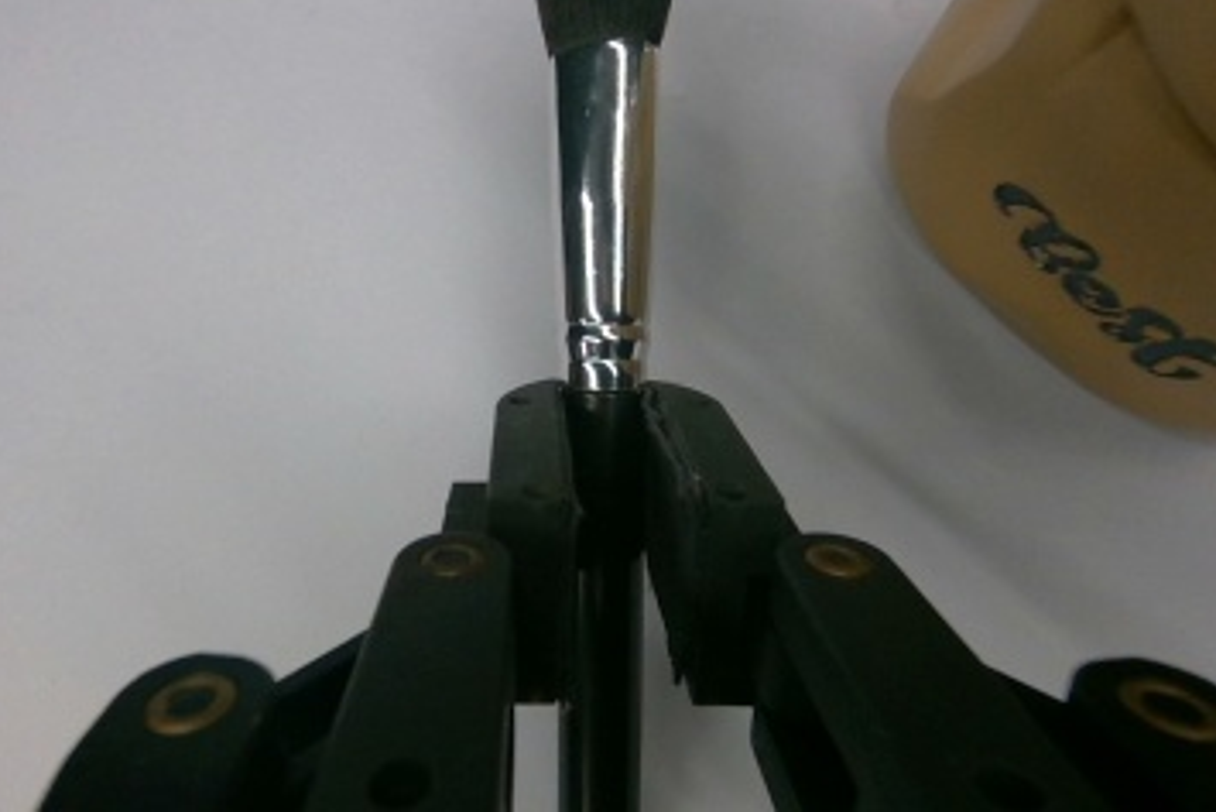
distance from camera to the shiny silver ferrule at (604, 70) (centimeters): 8.2
